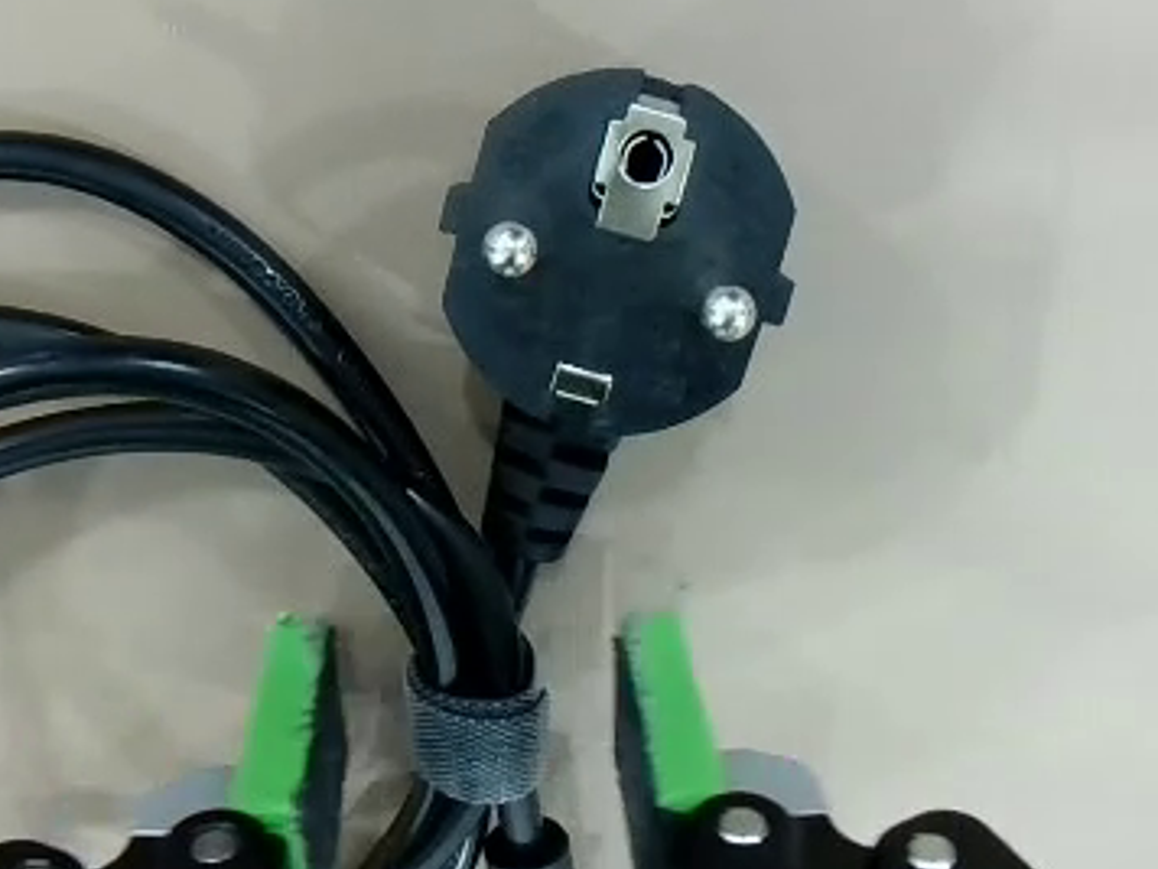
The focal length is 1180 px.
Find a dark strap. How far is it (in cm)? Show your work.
Pixel: (476, 740)
Edges: (413, 736), (542, 746)
Size in pixels = sqrt((542 - 413)^2 + (746 - 736)^2) = 129 px
Physical size: about 1.6 cm
Depth = focal length * physical size / size in pixels = 1180 * 1.6 / 129 = 14.6 cm
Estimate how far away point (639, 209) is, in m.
0.111
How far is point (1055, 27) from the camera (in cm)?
13.7
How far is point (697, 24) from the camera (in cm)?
13.5
